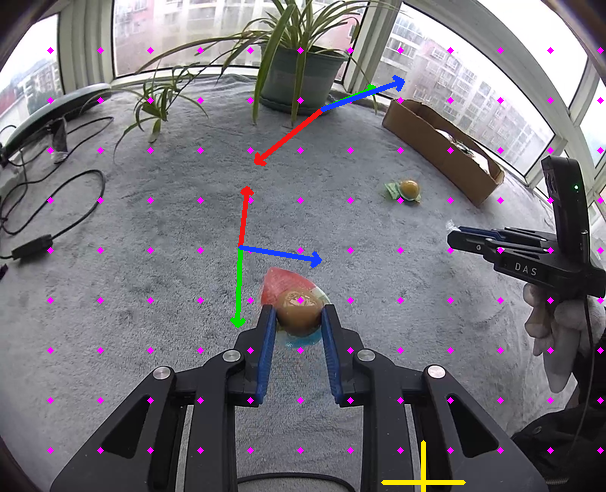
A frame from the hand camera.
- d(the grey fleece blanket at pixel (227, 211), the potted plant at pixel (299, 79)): 190 millimetres
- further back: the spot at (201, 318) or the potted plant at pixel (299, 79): the potted plant at pixel (299, 79)
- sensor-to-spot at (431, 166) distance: 353 millimetres
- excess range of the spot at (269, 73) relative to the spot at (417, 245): 61 millimetres
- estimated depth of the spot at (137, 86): 356 millimetres
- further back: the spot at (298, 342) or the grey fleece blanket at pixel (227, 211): the grey fleece blanket at pixel (227, 211)
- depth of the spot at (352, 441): 118 millimetres
